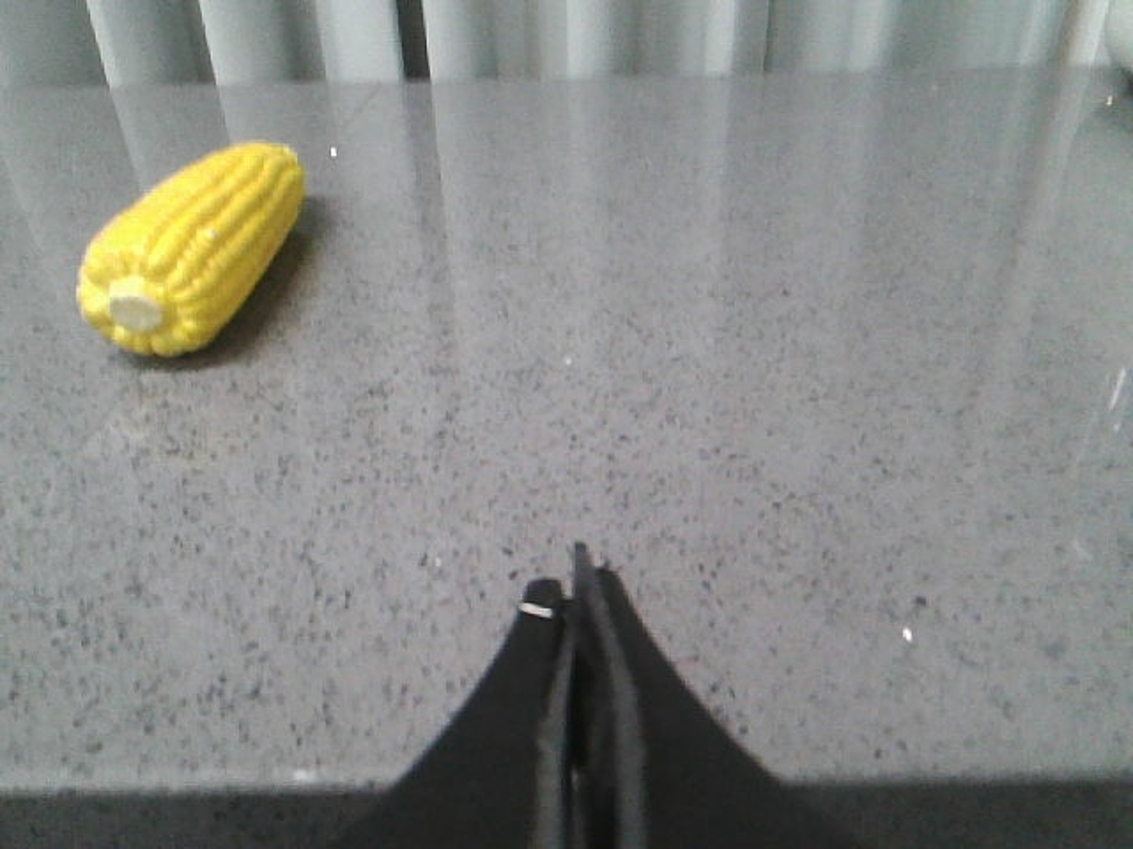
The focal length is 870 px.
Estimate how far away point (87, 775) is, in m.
0.169
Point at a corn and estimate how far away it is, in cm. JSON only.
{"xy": [174, 264], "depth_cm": 28.9}
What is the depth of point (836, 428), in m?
0.265
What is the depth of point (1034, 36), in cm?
72.3
